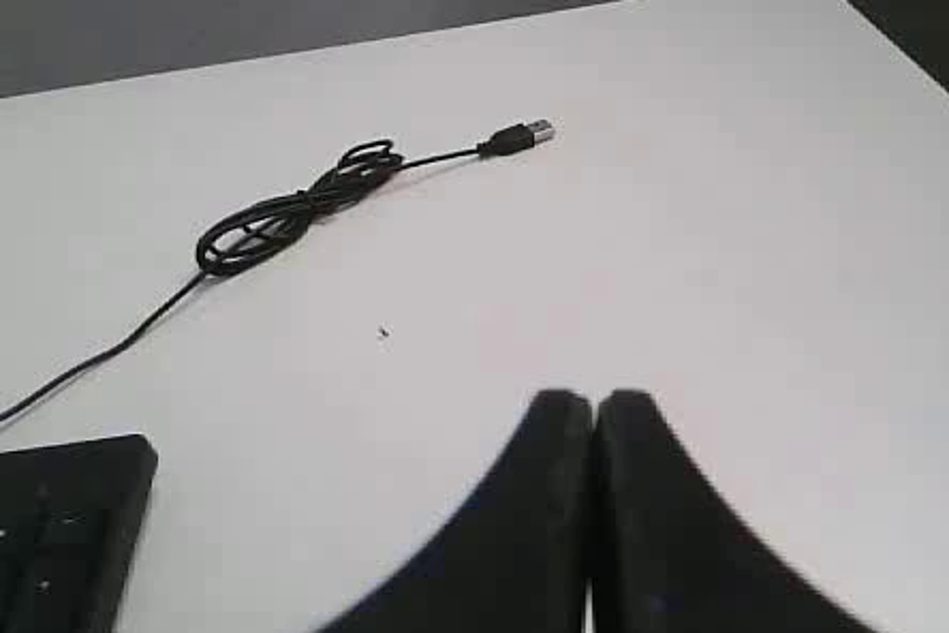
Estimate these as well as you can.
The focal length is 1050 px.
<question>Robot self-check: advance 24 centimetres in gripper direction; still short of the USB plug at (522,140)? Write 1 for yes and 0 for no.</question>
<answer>1</answer>
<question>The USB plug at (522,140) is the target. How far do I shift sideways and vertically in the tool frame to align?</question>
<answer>Left by 2.5 centimetres, down by 6.8 centimetres.</answer>
